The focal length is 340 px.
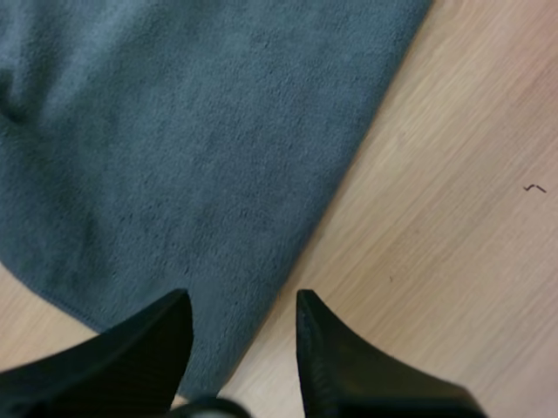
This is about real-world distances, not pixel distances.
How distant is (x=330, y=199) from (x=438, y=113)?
3.01 inches

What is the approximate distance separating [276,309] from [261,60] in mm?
146

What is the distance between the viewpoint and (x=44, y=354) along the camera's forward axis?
211mm

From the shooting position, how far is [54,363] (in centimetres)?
6.7

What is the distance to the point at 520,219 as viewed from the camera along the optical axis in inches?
6.55

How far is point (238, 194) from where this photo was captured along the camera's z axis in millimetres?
193

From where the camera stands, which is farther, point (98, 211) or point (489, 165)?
point (98, 211)

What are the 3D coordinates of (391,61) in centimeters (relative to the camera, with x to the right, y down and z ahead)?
(5.9, -8.3, 18.4)

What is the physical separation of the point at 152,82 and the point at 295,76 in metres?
0.096

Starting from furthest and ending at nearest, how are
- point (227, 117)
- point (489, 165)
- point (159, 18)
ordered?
point (159, 18) → point (227, 117) → point (489, 165)

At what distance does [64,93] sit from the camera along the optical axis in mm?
223

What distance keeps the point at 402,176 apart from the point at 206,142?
4.54 inches

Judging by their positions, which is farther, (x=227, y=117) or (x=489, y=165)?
(x=227, y=117)

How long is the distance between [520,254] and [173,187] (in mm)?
190

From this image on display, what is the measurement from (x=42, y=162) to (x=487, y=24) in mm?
281

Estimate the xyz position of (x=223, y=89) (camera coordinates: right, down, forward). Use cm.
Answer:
(-3.6, -7.6, 20.7)

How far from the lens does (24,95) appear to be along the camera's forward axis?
22.5 cm

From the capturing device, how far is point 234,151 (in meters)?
0.198

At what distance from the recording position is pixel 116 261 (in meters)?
0.203

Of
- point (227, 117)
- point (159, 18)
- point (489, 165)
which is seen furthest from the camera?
point (159, 18)

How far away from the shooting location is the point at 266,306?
0.184 metres

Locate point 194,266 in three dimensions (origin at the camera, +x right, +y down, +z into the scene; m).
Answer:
(-0.050, 0.031, 0.191)

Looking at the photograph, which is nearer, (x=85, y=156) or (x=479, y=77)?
(x=479, y=77)
